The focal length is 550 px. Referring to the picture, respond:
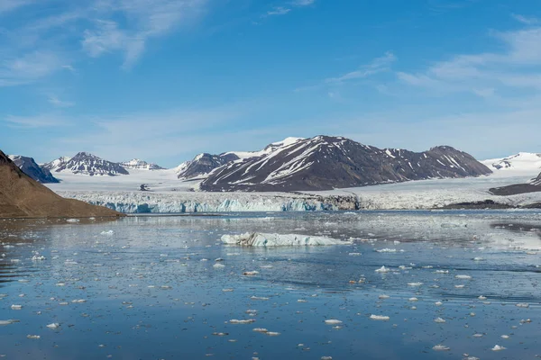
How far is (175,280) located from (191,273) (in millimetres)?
1527

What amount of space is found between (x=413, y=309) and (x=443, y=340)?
2.51 meters

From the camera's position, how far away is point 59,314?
12.1 m

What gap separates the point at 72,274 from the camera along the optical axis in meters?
18.0

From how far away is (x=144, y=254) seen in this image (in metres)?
24.4

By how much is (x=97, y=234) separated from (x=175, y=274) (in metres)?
20.4

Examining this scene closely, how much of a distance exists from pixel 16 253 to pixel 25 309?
1300 centimetres

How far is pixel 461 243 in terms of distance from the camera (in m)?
28.8

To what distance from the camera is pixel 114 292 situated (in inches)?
577

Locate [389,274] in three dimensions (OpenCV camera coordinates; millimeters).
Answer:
(3830, 3049, 17516)

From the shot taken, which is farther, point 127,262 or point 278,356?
point 127,262

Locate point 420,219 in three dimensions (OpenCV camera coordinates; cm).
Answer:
(1671, 437, 6081)

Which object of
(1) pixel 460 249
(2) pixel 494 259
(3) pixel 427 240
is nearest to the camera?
(2) pixel 494 259

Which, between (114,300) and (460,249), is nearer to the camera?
(114,300)

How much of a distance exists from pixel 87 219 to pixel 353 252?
4588 cm

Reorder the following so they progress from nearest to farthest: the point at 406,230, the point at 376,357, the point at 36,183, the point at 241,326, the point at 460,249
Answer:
the point at 376,357 < the point at 241,326 < the point at 460,249 < the point at 406,230 < the point at 36,183

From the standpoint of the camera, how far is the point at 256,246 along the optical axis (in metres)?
27.9

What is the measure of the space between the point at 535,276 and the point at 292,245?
43.5 feet

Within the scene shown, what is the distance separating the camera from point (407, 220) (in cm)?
5928

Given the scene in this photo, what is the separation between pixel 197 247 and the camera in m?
27.5

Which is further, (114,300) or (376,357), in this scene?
(114,300)

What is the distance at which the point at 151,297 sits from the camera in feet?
46.1

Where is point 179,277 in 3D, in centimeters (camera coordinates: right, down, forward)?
(-289, 312, 1741)
